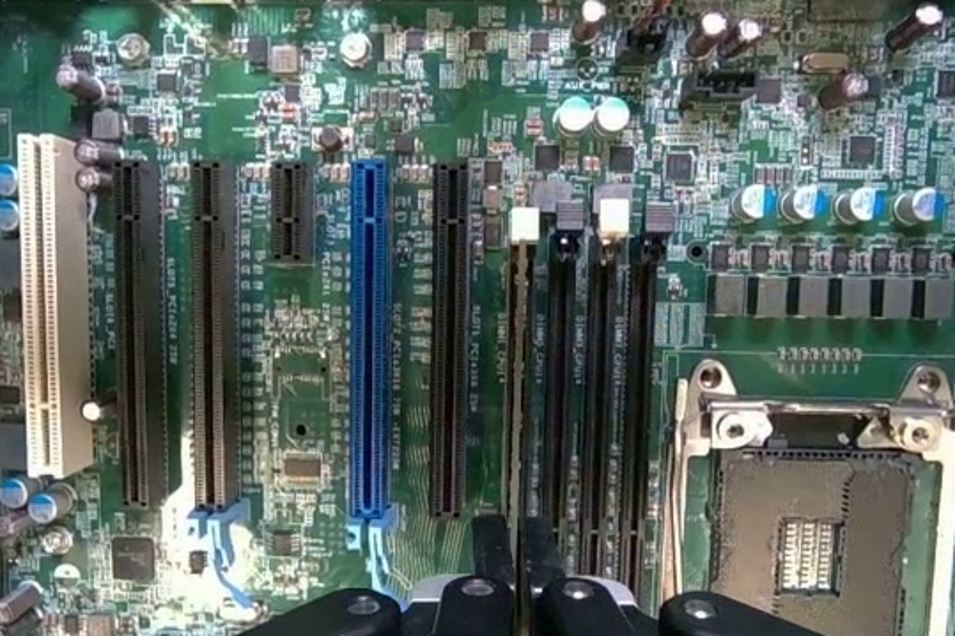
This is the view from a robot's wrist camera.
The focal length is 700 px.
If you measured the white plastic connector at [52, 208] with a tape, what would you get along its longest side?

around 8.4cm

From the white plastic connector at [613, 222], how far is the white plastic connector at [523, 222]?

around 2.1cm

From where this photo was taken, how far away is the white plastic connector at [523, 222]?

around 16.4cm

